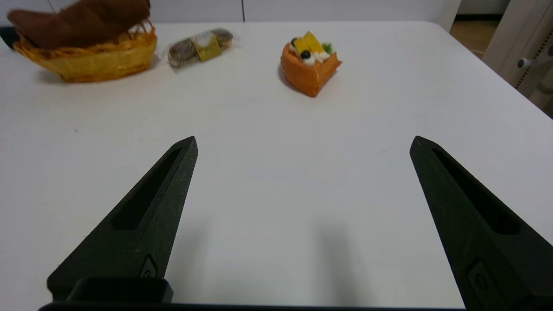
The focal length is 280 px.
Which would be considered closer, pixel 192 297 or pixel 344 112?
pixel 192 297

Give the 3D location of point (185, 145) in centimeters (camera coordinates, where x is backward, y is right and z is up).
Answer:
(-11.1, -3.7, 0.5)

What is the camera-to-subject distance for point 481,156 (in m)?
0.283

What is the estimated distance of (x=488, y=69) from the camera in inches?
16.48

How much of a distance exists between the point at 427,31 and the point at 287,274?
0.538 meters

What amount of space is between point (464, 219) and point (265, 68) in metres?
0.389

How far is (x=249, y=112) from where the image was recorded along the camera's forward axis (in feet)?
1.133

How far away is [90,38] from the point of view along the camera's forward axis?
38.4 cm

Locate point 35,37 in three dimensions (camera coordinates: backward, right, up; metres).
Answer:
(-0.357, -0.312, 0.154)

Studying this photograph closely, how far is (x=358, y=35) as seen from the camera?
52.1 cm

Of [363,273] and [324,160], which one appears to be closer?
[363,273]

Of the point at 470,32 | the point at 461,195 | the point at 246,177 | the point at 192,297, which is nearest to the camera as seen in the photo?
the point at 461,195

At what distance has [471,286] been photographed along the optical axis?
3.06 inches

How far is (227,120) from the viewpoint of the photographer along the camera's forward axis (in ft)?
1.095

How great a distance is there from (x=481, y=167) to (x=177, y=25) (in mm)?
587

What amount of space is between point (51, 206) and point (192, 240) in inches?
5.39

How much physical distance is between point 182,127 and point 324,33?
0.350 metres

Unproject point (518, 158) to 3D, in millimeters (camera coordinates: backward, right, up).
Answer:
(-280, 241, -1)

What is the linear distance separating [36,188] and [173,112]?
0.510 feet

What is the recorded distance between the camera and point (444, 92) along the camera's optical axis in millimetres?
374

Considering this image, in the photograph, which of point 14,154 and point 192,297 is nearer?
point 192,297

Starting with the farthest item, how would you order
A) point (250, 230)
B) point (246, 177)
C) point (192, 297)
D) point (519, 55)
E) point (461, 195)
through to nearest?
point (519, 55), point (246, 177), point (250, 230), point (192, 297), point (461, 195)

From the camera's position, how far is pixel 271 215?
0.766 feet
